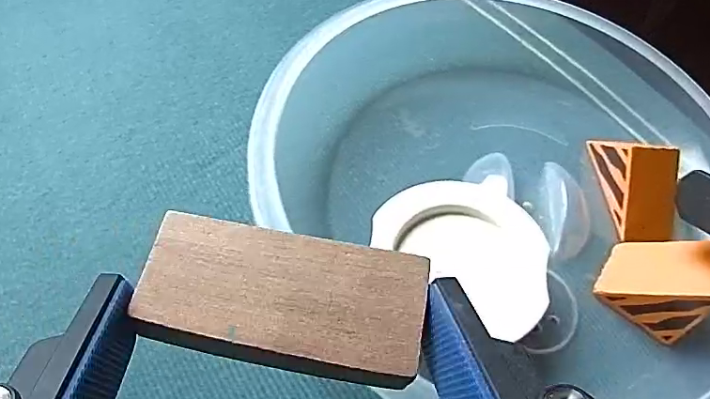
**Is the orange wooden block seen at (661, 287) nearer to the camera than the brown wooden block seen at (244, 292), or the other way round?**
The closer one is the brown wooden block.

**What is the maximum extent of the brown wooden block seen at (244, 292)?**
around 5.8 centimetres

